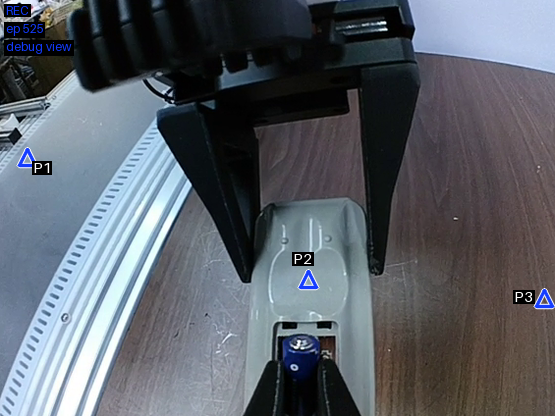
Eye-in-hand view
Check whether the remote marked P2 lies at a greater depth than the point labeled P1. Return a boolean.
false
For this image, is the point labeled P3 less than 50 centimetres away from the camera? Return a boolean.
true
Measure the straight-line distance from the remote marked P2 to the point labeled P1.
62.9 centimetres
